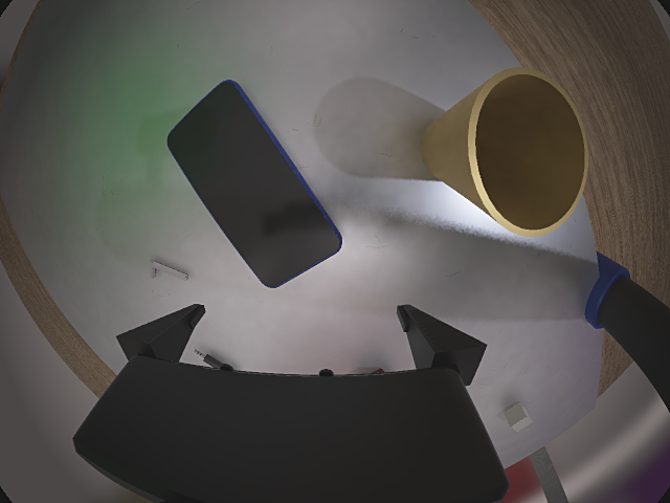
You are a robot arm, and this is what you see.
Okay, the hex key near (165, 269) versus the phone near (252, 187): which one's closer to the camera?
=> the phone
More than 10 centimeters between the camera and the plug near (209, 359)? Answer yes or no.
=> yes
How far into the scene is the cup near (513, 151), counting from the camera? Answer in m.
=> 0.118 meters
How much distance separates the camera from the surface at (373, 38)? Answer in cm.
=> 13.3 centimeters
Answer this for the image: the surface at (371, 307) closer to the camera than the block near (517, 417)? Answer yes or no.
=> yes
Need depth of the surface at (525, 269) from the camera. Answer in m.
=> 0.190 meters
